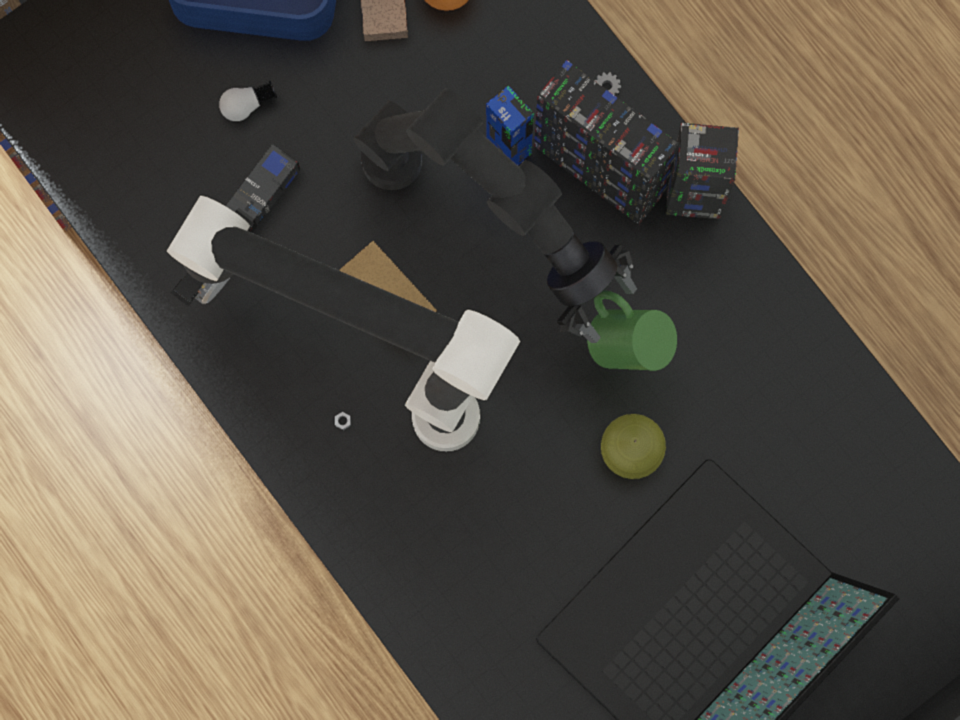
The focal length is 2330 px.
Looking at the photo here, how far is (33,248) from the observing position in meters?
4.012

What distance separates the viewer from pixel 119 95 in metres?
3.092

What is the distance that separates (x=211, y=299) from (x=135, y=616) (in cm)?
112.6

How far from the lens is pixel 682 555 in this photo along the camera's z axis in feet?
9.712

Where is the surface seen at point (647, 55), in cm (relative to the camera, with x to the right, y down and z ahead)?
(29.3, -53.2, 407.3)

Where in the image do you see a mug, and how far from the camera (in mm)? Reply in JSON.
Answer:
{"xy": [631, 336], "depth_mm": 2802}

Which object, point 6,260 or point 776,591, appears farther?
point 6,260

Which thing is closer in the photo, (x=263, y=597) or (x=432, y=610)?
(x=432, y=610)

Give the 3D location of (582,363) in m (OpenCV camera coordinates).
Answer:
(0.133, 0.005, 3.020)

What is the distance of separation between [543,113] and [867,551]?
693 millimetres

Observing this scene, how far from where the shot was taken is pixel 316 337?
9.936 feet

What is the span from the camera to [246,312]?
3.035 m

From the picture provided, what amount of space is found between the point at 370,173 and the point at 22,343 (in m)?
1.160

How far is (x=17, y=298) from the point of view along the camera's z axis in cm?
399.5

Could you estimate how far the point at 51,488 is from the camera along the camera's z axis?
3932 millimetres

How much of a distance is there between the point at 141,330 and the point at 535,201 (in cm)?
142.6

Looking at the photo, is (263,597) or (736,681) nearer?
(736,681)

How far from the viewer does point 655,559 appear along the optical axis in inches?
116.51
